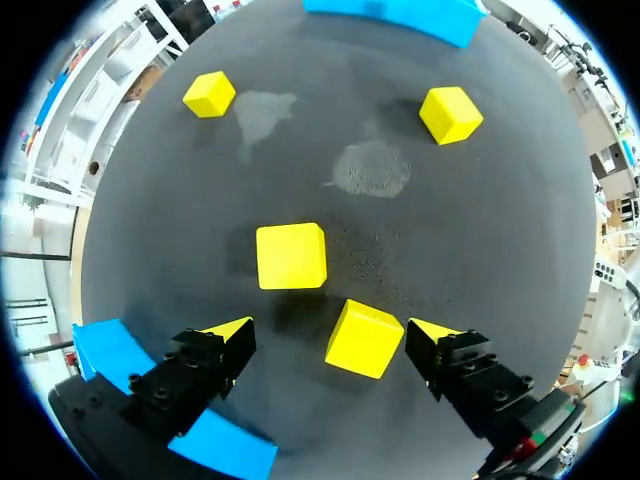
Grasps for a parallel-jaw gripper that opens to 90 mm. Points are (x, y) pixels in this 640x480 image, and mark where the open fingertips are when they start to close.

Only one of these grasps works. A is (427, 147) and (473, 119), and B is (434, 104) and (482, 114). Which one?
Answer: A

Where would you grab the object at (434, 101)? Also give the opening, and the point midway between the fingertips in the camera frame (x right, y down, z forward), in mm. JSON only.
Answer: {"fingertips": [[417, 123], [474, 134]], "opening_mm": 50, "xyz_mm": [86, -84, 118]}

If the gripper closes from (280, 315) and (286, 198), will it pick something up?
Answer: Yes

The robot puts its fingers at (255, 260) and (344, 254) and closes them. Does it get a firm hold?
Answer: Yes

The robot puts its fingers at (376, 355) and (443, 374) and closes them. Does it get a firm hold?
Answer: No

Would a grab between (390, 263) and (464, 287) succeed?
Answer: No

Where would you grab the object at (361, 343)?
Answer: [[318, 314], [401, 344]]

